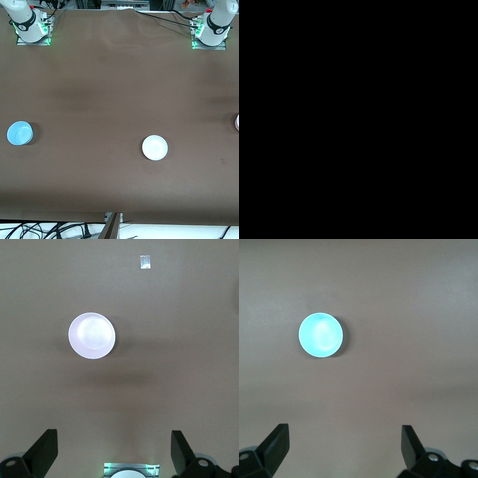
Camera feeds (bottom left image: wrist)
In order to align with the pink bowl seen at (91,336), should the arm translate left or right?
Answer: Left
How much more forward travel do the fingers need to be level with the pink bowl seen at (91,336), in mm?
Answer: ~379 mm
